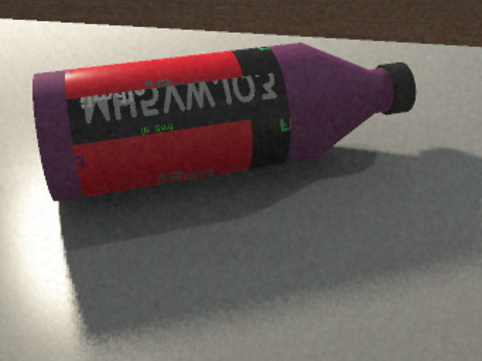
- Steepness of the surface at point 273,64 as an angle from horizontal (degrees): 25
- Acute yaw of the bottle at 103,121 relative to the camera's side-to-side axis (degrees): 14
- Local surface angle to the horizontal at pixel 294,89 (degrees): 54
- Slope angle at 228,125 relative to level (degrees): 77
